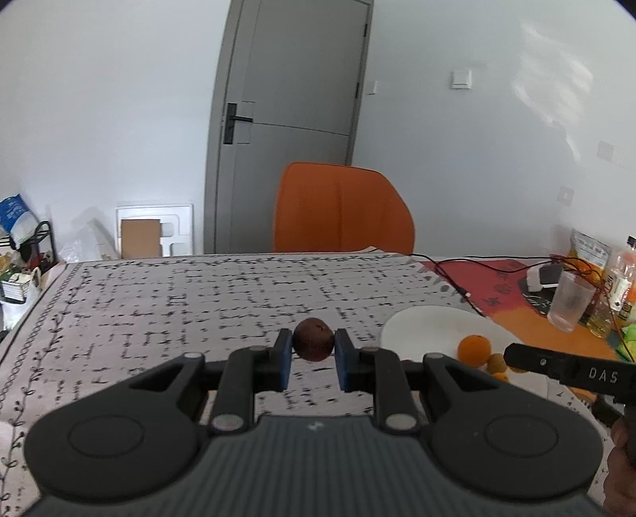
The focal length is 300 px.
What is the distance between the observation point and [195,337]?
29.6cm

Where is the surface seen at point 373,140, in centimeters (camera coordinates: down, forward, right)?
(-71.2, 155.4, 33.1)

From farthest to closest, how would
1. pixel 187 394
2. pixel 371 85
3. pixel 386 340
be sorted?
1. pixel 371 85
2. pixel 386 340
3. pixel 187 394

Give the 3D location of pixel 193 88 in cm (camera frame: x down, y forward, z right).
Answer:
(-94.8, 128.0, -65.5)

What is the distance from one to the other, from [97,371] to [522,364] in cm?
35.8

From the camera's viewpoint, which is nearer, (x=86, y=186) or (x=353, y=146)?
(x=86, y=186)

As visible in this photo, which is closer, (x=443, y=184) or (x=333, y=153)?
(x=443, y=184)

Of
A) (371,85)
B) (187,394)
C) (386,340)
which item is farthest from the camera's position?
(371,85)

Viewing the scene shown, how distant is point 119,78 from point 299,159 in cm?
118.9

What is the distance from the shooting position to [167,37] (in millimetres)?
1086

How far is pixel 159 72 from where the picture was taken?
3.824ft

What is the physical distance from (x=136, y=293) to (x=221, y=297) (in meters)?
0.124

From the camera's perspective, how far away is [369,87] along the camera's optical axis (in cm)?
154.1

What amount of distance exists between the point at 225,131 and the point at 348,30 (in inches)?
39.97

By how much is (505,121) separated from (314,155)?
115.0 cm

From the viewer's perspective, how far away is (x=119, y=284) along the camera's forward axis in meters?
0.366

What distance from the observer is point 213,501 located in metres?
0.036

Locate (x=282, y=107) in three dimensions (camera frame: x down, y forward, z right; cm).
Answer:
(-90.0, 150.6, -18.8)

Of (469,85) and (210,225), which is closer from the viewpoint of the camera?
(469,85)

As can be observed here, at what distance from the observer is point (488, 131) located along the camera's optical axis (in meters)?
0.859

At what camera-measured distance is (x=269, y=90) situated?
1435 millimetres

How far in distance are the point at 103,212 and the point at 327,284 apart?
5.133ft

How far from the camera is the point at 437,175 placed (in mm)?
1144
